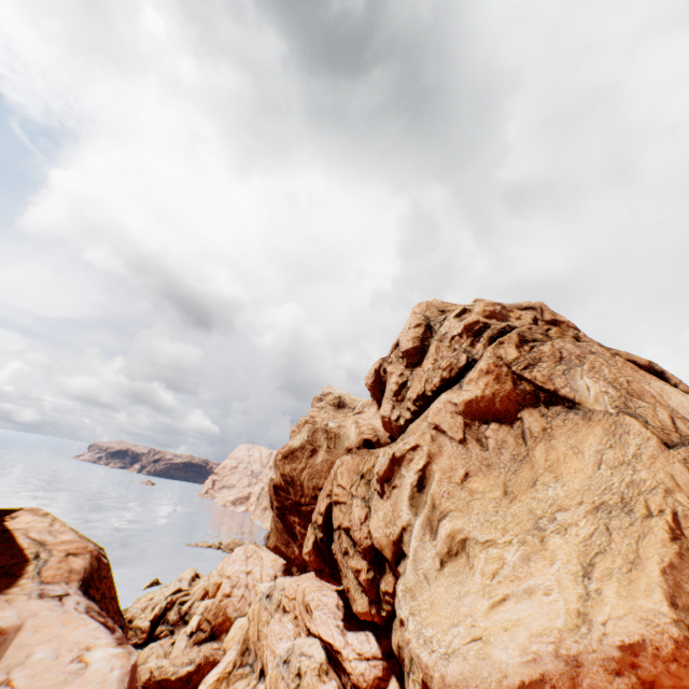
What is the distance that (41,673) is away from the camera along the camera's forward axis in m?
12.4

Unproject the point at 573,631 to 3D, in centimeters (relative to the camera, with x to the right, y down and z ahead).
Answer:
(701, 879, 1055)

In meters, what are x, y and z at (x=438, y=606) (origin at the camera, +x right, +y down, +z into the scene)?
(3.35, 9.31, 12.23)

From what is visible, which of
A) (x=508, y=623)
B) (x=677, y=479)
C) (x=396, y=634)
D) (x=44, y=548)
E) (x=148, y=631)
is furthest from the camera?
(x=148, y=631)

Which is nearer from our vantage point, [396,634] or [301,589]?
[396,634]

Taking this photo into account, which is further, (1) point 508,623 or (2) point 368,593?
(2) point 368,593

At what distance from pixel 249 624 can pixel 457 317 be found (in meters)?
37.0

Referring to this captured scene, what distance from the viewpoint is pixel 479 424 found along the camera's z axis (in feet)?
63.2

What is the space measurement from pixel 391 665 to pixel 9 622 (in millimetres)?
18802

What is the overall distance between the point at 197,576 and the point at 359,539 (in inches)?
1648

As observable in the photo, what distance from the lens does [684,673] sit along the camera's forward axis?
372 inches

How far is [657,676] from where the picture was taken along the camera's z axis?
9.52 meters

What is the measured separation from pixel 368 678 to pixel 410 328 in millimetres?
20917

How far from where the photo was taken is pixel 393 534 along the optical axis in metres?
16.3

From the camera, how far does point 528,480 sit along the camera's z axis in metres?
16.2

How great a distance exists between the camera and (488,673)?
1006 centimetres

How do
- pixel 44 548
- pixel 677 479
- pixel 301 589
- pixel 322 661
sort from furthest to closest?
1. pixel 301 589
2. pixel 322 661
3. pixel 44 548
4. pixel 677 479

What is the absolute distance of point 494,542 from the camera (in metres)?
13.6

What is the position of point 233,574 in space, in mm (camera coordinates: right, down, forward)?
(-13857, 28585, 42844)

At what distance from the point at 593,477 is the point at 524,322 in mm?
12879

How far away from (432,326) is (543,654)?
18613 mm

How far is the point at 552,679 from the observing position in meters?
9.85
